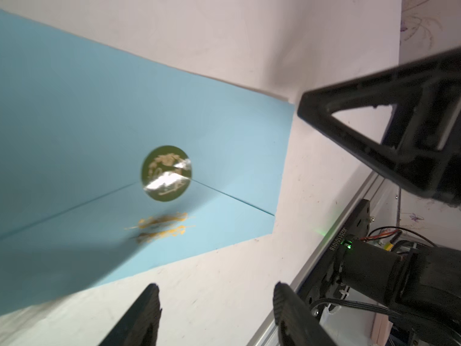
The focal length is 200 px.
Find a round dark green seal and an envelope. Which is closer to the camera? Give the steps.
Round dark green seal: at (167, 171), depth ≈ 11.7 cm
Envelope: at (56, 111), depth ≈ 8.3 cm
Depths: 8.3 < 11.7
Answer: envelope
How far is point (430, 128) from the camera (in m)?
0.104
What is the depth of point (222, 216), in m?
0.148
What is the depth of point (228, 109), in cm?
13.3
